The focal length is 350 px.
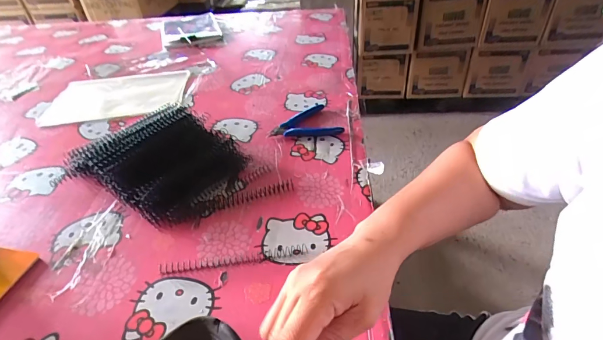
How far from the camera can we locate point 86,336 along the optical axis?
0.332 metres

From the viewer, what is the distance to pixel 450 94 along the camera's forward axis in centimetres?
201.3

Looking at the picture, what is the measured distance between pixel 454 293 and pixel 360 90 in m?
1.248

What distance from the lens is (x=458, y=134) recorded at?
1865 millimetres

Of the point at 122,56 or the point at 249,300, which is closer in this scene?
the point at 249,300

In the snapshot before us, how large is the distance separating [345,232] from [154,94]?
50.7cm

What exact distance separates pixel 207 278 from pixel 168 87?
47.2 cm

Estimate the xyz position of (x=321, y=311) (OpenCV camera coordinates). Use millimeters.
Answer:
(12, 88, 215)

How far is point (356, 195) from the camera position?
0.458 meters

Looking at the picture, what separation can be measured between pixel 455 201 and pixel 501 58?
1870mm

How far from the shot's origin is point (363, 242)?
262mm

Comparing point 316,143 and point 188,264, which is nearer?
point 188,264

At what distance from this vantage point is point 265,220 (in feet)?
1.413

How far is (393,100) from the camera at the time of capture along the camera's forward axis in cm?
206.6

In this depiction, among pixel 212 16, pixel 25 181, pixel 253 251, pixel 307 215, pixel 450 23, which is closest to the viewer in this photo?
pixel 253 251

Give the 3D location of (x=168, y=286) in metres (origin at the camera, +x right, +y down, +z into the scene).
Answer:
(-0.142, 0.124, 0.369)

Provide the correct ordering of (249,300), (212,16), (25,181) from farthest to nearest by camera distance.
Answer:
(212,16) > (25,181) > (249,300)

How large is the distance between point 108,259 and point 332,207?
0.272 metres

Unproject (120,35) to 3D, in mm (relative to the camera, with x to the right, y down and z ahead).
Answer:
(-526, -391, 1004)

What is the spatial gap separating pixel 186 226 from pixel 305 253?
154 millimetres

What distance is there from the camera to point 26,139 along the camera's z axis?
59.9cm

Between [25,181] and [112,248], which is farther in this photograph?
[25,181]

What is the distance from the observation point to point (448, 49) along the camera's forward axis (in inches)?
72.38
